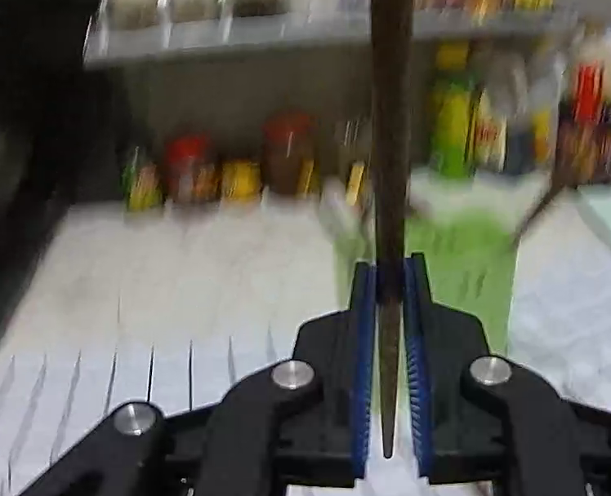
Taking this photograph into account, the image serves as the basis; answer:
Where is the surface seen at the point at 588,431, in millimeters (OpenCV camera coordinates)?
(43, 32, 67)

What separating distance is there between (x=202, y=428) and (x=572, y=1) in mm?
1068

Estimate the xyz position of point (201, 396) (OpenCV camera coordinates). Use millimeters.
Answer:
(-93, 131, 424)

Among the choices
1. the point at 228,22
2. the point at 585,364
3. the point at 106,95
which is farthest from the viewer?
the point at 106,95

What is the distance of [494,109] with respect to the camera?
80.0cm

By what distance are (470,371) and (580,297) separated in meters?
0.494

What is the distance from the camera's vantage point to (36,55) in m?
0.680

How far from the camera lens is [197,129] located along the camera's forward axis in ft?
2.668

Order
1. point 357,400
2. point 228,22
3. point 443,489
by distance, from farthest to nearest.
point 228,22 > point 443,489 > point 357,400

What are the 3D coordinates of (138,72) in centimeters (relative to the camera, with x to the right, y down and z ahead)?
(-28.1, -27.3, 75.4)

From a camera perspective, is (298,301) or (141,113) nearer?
(298,301)

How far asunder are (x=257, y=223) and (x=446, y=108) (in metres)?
0.367

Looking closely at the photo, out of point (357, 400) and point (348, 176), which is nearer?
point (357, 400)

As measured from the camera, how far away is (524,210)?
719 mm

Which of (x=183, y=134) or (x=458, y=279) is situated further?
(x=183, y=134)

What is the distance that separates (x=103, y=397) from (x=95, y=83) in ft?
1.704

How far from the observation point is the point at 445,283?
0.355 m

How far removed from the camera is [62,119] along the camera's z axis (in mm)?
745

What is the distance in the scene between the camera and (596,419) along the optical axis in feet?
0.225

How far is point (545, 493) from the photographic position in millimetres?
54

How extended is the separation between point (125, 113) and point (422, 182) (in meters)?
0.524

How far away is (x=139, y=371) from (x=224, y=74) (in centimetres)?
51.5

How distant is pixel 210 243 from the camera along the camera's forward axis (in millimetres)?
710
